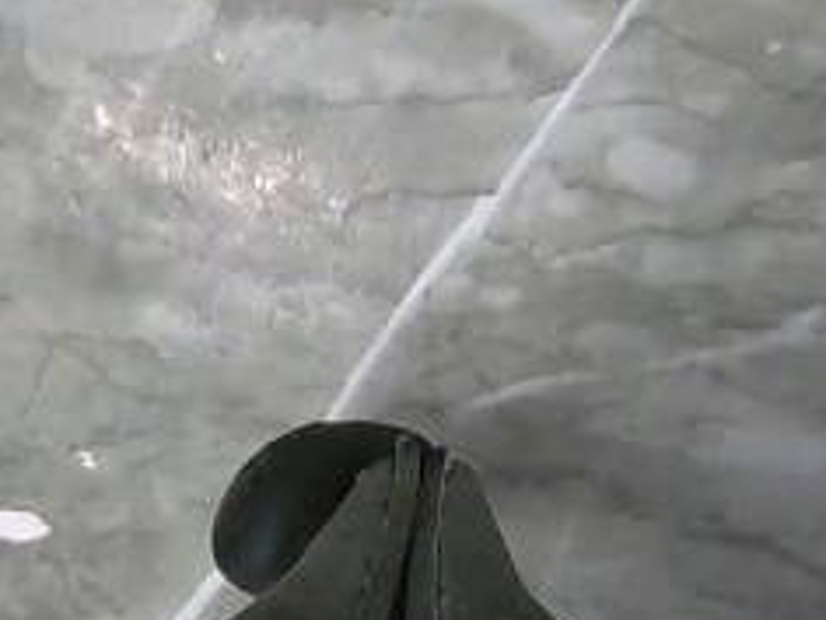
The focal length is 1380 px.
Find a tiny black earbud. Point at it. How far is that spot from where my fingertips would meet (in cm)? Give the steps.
Where the fingertips would meet: at (420, 493), depth ≈ 14.9 cm
Tiny black earbud: at (278, 506), depth ≈ 14.9 cm
Forward = object depth - fingertip depth = 14.9 - 14.9 = 0.0 cm
Right of the fingertips ≈ -1.5 cm
Down from the fingertips ≈ 0.1 cm
Total distance = √(forward² + right² + down²) = √(0.0² + (-1.5)² + 0.1²) = 1.5 cm
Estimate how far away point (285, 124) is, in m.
0.164
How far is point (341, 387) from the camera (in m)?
0.174
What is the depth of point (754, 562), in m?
0.172
